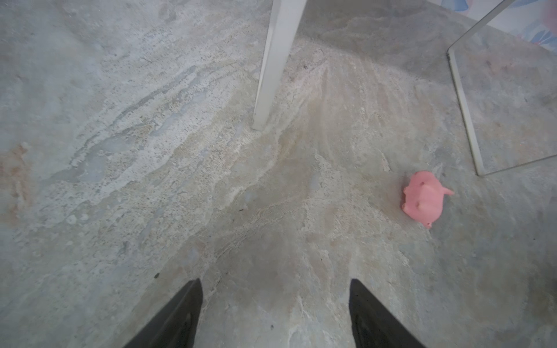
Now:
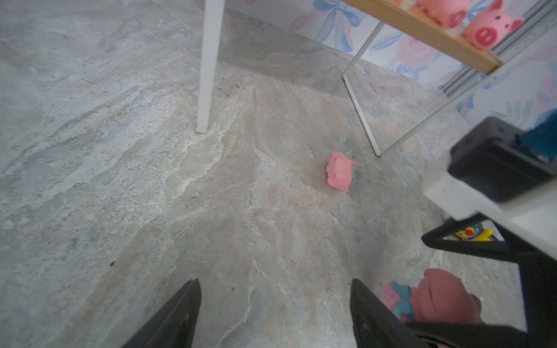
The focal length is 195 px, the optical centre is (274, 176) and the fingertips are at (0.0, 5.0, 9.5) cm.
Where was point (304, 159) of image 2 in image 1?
[376, 173]
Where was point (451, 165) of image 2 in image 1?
out of view
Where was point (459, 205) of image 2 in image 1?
out of view
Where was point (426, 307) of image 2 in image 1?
out of view
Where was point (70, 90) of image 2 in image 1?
[129, 70]
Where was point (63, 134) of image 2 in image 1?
[121, 124]
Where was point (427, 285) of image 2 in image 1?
out of view
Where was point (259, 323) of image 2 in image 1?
out of view
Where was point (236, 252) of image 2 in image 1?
[280, 283]
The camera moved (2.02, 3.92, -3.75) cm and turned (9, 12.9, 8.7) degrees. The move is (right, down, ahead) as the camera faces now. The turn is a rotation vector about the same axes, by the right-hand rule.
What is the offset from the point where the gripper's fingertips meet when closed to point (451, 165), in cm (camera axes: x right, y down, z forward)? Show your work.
Match in image 1: out of view, so can't triangulate
Depth ~ 10.8 cm
Right of the camera = (x - centre x) * depth / focal length = (451 - 274) * 10.8 / 195 = 9.8 cm
Down from the camera = (y - centre y) * depth / focal length = (165 - 176) * 10.8 / 195 = -0.6 cm
Offset = (right, down, depth) - fingertips = (9.8, -0.6, 10.8) - (0.0, 5.0, 9.5) = (9.8, -5.6, 1.3) cm
If I closed now, would that point be between the fingertips? no
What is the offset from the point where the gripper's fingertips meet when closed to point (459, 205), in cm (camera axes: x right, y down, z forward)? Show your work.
Match in image 1: out of view, so can't triangulate
Depth ~ 11.2 cm
Right of the camera ~ 10.7 cm
Down from the camera ~ 1.5 cm
Offset = (right, down, depth) - fingertips = (10.7, 1.5, 11.2) - (0.0, 5.0, 9.5) = (10.7, -3.5, 1.7) cm
If I closed now, would that point be between the fingertips? no
